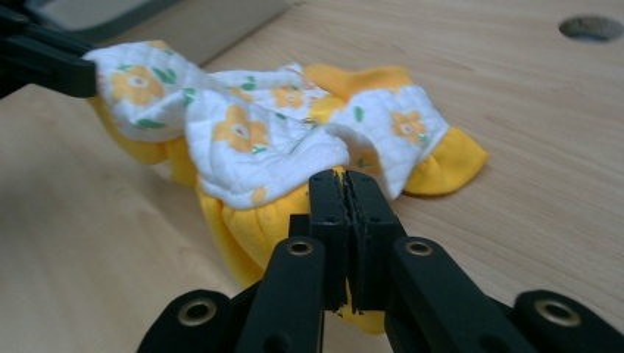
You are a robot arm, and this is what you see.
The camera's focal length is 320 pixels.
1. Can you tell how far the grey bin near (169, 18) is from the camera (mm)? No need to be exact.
317
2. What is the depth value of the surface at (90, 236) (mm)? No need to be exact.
247
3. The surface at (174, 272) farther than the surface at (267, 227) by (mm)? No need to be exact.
85
